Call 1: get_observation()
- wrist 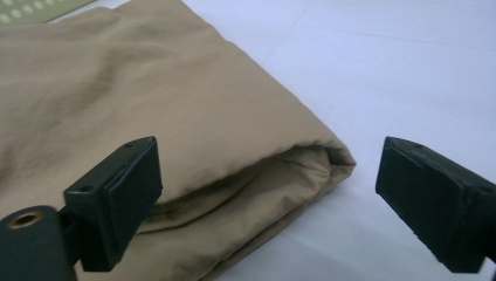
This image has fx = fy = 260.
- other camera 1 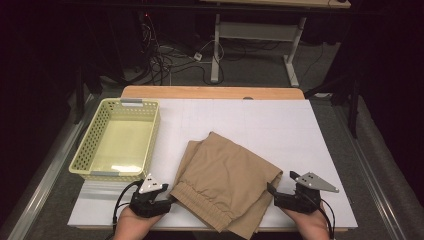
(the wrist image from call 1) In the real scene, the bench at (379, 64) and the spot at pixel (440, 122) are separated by 0.077 m, point to point.
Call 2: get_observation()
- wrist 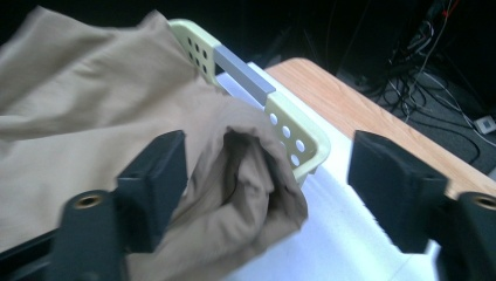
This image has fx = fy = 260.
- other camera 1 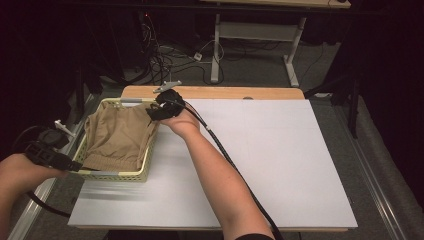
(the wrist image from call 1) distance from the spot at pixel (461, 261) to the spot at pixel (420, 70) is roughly 0.200 m
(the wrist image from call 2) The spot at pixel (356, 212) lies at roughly 0.216 m from the camera.
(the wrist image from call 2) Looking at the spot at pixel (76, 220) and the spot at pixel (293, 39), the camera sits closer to the spot at pixel (76, 220).
